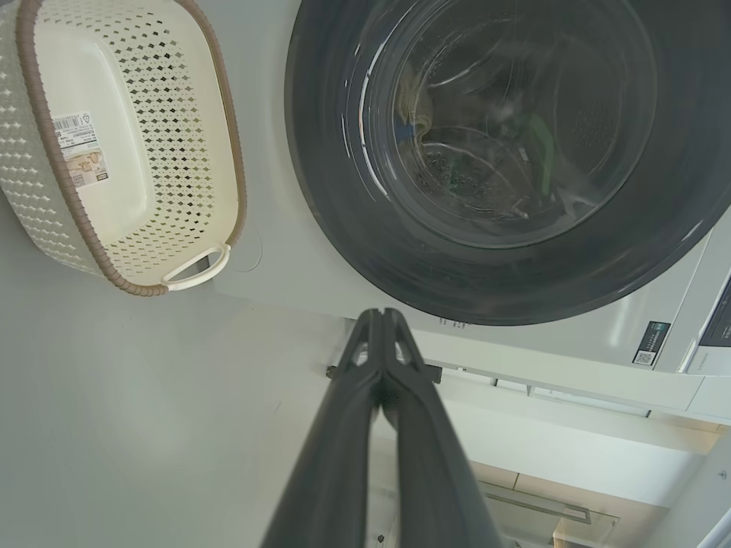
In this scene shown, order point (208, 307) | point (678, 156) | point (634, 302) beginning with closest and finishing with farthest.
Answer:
point (678, 156) → point (634, 302) → point (208, 307)

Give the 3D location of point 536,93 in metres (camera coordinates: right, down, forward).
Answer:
(0.195, -0.206, 0.409)

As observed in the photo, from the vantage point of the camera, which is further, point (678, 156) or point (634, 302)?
point (634, 302)

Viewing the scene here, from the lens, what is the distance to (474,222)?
1.536 ft

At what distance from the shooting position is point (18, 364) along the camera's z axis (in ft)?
1.342

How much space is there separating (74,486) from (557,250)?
0.676 m

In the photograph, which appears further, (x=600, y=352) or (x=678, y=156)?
(x=600, y=352)

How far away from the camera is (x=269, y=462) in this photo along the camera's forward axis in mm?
1007

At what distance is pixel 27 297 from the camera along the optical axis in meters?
0.412

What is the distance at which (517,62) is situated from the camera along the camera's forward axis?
1.327ft

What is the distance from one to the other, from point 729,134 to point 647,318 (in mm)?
218

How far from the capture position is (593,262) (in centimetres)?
40.7

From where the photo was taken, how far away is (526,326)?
0.485 meters

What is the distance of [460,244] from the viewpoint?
0.474 metres

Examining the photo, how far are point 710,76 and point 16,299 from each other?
73.5cm

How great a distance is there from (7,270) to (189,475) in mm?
502

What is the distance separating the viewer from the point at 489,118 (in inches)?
17.31

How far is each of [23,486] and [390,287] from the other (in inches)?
19.02

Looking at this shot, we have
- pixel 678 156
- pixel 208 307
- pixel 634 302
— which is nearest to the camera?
pixel 678 156

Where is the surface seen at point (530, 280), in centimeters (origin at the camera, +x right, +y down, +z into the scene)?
(19.6, 0.9, 43.7)

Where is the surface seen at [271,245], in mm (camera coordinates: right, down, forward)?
(-137, -41, 549)

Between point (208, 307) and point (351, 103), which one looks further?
point (208, 307)

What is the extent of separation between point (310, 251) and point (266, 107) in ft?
0.645
